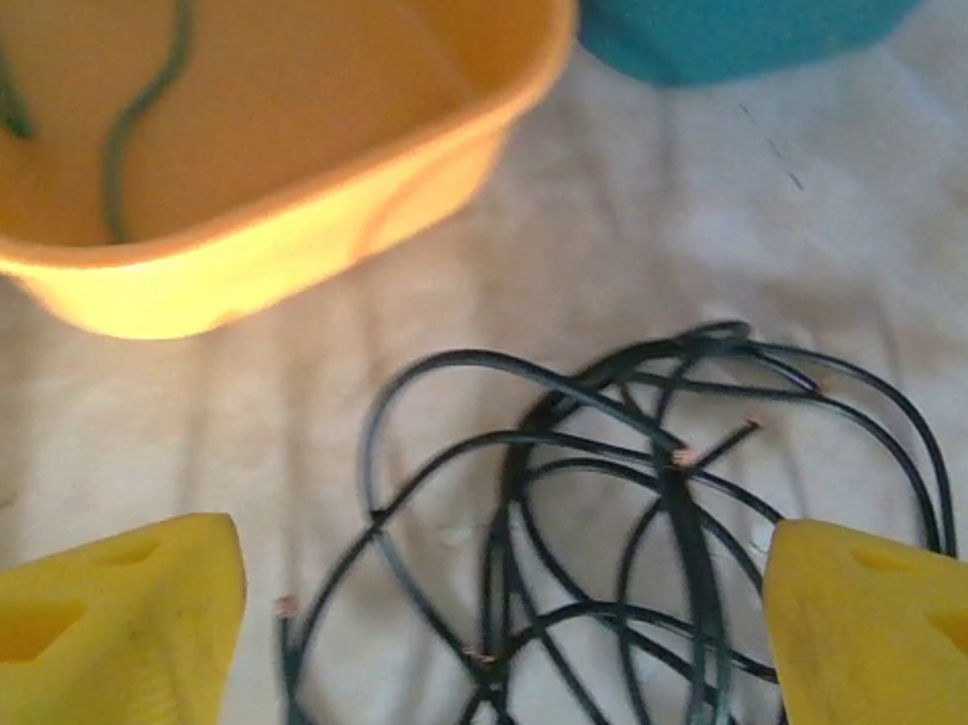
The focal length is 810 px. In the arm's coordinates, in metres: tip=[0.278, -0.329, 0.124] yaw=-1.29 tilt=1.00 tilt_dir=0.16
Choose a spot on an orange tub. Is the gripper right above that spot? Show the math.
Orange tub: pixel (350, 97)
Spot straight below the gripper: (416, 650)
Error right in the image ≈ -0.030 m
Error up in the image ≈ 0.159 m
Image right, in the arm's axes = (cos(yaw), sin(yaw)) = (cos(-1.29), sin(-1.29)) = (0.277, -0.961)
Image up, in the arm's axes = (-sin(yaw), cos(yaw)) = (0.961, 0.277)
Move = error right * image right + error up * image up = -0.030 * (0.277, -0.961) + 0.159 * (0.961, 0.277) = (0.144, 0.073) m
Goal = tip + move = (0.278, -0.329) + (0.144, 0.073) = (0.422, -0.256) m
Length of the move = sqrt(0.144^2 + 0.073^2) = 0.161 m
Lined up (within 0.02 m)? 0.161 >= 0.02, so no
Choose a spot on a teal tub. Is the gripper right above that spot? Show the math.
Teal tub: pixel (681, 13)
Spot straight below the gripper: (416, 650)
Error right in the image ≈ 0.063 m
Error up in the image ≈ 0.166 m
Image right, in the arm's axes = (cos(yaw), sin(yaw)) = (cos(-1.29), sin(-1.29)) = (0.277, -0.961)
Image up, in the arm's axes = (-sin(yaw), cos(yaw)) = (0.961, 0.277)
Move = error right * image right + error up * image up = 0.063 * (0.277, -0.961) + 0.166 * (0.961, 0.277) = (0.177, -0.015) m
Goal = tip + move = (0.278, -0.329) + (0.177, -0.015) = (0.455, -0.344) m
Length of the move = sqrt(0.177^2 + (-0.015)^2) = 0.178 m
Lined up (within 0.02 m)? 0.178 >= 0.02, so no
